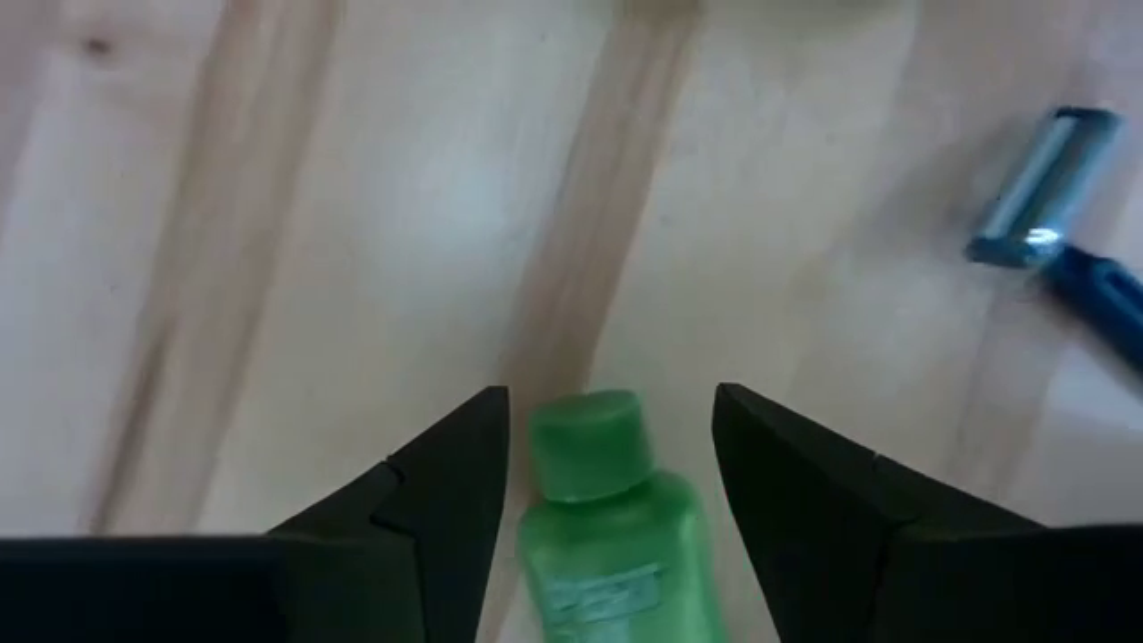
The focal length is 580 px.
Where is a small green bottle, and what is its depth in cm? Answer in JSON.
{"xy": [604, 518], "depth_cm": 10.7}
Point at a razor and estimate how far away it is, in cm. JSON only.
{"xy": [1054, 242], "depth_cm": 11.0}
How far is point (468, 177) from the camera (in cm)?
12.5
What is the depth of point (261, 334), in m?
0.13
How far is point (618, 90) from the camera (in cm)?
12.5
